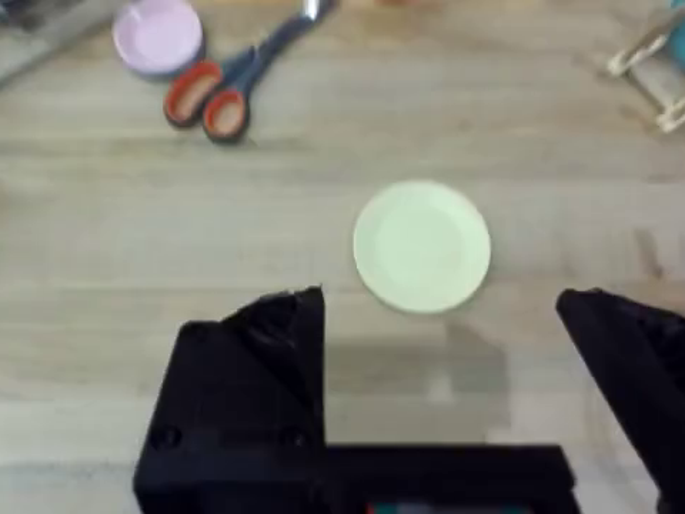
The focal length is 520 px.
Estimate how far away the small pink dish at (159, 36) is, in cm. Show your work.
Physical size ≈ 8.4 cm
Opposite edges: (113, 40), (206, 40)
Apparent size = 206 - 113 = 93 px
Distance from the camera = focal length × physical size / apparent size = 520 × 8.4 / 93 = 47.0 cm
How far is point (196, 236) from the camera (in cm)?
44.6
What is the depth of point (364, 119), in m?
0.473
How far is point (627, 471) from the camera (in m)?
0.404
